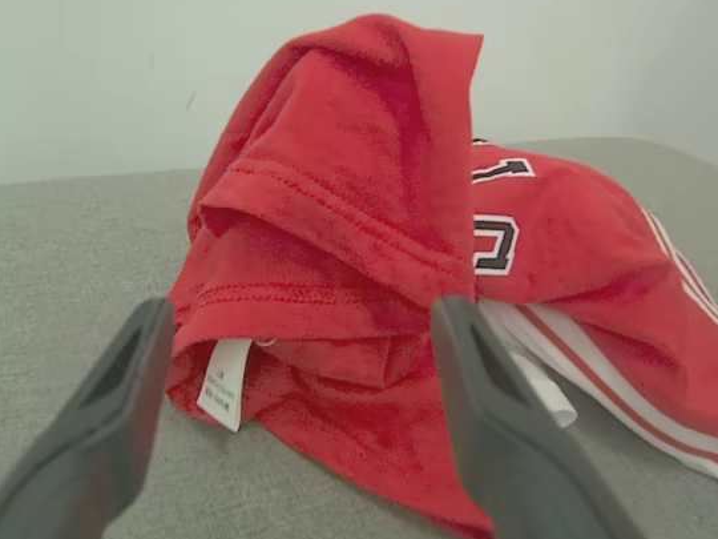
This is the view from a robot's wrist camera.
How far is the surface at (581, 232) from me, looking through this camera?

About 25.3 cm.

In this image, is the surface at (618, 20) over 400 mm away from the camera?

Yes.

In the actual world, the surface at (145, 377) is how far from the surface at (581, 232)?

It's about 20.2 cm.

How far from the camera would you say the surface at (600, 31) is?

Its depth is about 78.3 cm.

